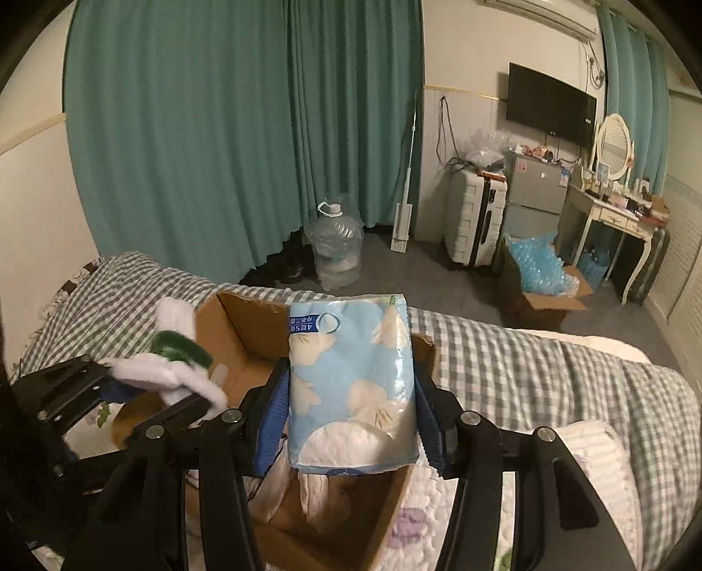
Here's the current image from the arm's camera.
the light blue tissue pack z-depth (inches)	4.0
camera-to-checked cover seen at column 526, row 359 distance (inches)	11.1
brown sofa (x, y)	Not in frame.
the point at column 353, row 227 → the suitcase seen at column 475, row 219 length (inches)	27.3
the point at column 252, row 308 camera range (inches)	9.4
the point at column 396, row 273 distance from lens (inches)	63.8
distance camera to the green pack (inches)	Green pack not visible.
